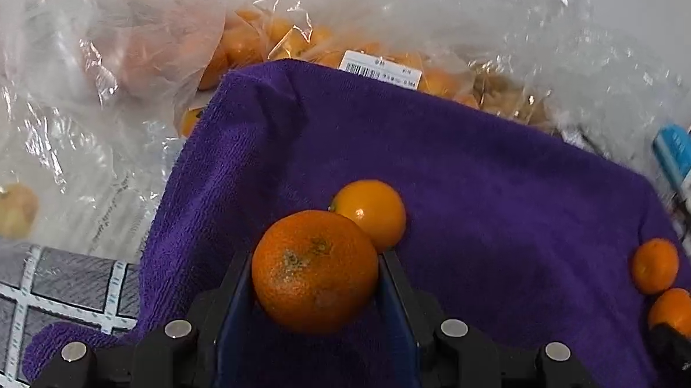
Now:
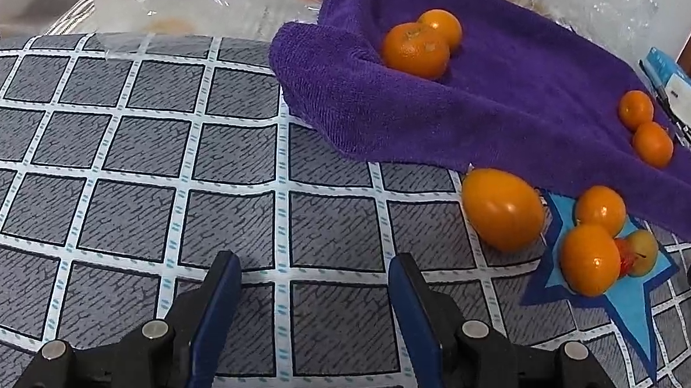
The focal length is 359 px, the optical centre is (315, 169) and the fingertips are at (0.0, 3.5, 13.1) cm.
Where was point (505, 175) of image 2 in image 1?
out of view
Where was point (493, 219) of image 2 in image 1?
out of view
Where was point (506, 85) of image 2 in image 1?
[478, 292]
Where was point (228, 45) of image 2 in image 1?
[45, 266]
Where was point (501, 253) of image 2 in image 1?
out of view
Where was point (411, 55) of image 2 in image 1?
[295, 299]
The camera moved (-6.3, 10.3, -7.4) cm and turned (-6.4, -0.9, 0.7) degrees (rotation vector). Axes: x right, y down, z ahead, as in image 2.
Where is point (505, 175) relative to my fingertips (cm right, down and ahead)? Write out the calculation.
Match in image 1: out of view, so can't triangulate
Depth by eye ≈ 14.2 cm
Right of the camera ≈ 8.3 cm
Down from the camera ≈ 0.3 cm
From the fingertips = (right, down, depth) − fingertips = (8.3, 0.3, 14.2) − (0.0, 3.5, 13.1) = (8.3, -3.2, 1.1) cm
If I closed now, would that point be between the fingertips? no
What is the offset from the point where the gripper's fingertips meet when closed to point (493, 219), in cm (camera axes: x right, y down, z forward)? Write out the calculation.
Match in image 1: out of view, so can't triangulate
Depth by eye ≈ 13.1 cm
Right of the camera ≈ 7.2 cm
Down from the camera ≈ 2.0 cm
From the fingertips = (right, down, depth) − fingertips = (7.2, 2.0, 13.1) − (0.0, 3.5, 13.1) = (7.2, -1.5, 0.0) cm
If I closed now, would that point be between the fingertips? no
